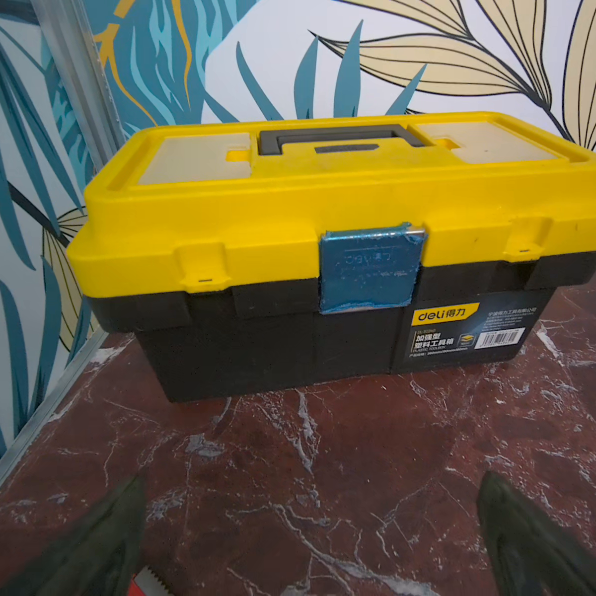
Are you pointing at the slim handle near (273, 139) closely enough that the miss is under 3.8 centimeters? Answer yes or no. Answer: No.
How far forward, along the gripper's axis, is the slim handle from the tips of the jaws? Reply in plain English. Answer: 23.1 centimeters in the pointing direction.
